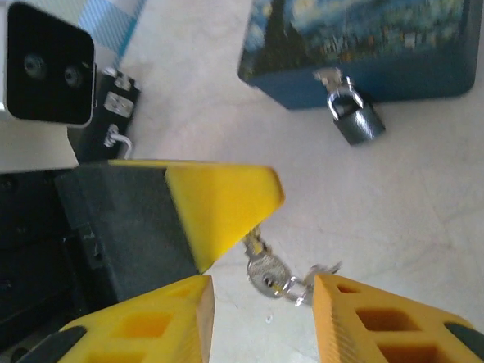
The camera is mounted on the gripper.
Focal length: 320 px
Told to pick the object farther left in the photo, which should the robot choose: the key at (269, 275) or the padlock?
the key

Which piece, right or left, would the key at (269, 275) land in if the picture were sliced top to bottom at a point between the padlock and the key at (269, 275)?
left

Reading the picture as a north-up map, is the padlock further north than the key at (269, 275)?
yes

